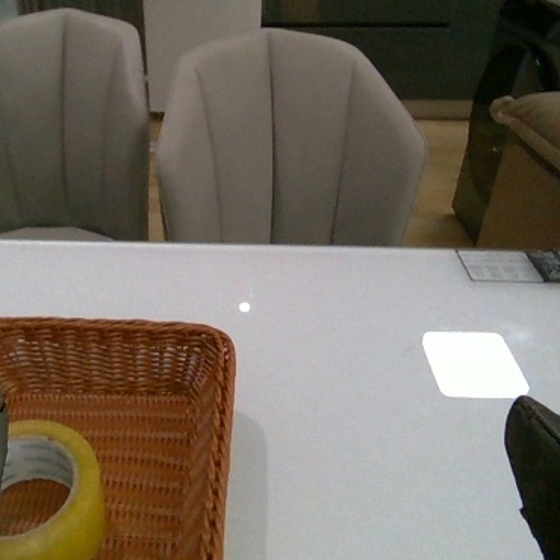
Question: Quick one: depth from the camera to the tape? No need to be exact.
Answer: Approx. 46 centimetres.

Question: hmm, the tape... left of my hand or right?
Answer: Left.

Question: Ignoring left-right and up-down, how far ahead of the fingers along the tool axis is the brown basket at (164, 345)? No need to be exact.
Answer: Approx. 36 centimetres.

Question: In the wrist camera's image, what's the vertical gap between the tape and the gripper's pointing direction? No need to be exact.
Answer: Down by 31 centimetres.

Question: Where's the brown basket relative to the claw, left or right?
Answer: Left.

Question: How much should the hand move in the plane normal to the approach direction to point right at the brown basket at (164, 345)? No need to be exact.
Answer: Left by 5 centimetres / down by 26 centimetres.

